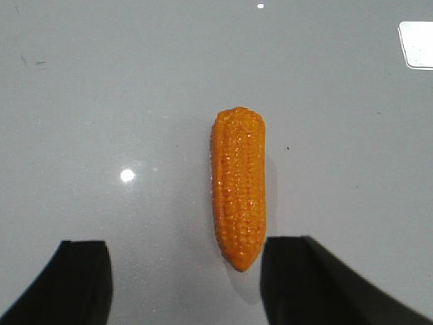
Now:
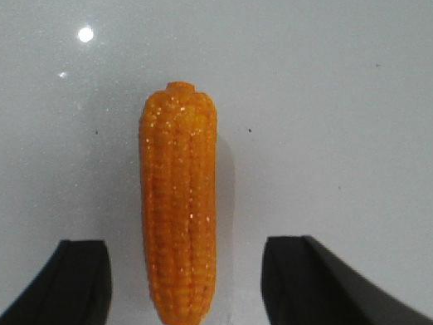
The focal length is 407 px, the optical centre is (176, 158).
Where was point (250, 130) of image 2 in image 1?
[288, 148]
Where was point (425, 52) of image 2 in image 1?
[414, 105]
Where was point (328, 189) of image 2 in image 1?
[350, 187]
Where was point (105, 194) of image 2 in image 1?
[182, 184]
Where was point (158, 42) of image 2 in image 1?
[222, 95]
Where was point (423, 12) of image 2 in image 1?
[409, 82]
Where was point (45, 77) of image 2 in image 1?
[144, 113]
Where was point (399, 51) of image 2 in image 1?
[394, 104]
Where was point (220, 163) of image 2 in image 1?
[267, 167]
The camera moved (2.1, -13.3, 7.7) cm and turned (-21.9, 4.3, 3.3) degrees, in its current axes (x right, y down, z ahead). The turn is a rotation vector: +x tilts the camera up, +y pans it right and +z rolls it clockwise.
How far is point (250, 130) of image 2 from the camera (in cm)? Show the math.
In image 1: (288, 148)
Lens distortion: small
Corrected for the turn = (288, 148) rotated by (21.9, -4.3, -3.3) degrees = (258, -22)
Shift in y = -22 - 130 = -152 px
Pixels from centre = -22 - 158 = -180 px
Depth = (focal length * move down - pixels from centre * move ahead) / shift = (407 * (-13.3) - (-180) * 7.7) / (-152) = (-5413.1 - (-1386)) / (-152) = -4027.1 / (-152) = 26.5 cm
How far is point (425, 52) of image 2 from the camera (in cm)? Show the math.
In image 1: (414, 105)
Lens distortion: small
Corrected for the turn = (414, 105) rotated by (21.9, -4.3, -3.3) degrees = (396, -79)
Shift in y = -79 - 52 = -131 px
Pixels from centre = -79 - 158 = -237 px
Depth = (focal length * move down - pixels from centre * move ahead) / shift = (407 * (-13.3) - (-237) * 7.7) / (-131) = (-5413.1 - (-1824.9)) / (-131) = -3588.2 / (-131) = 27.4 cm
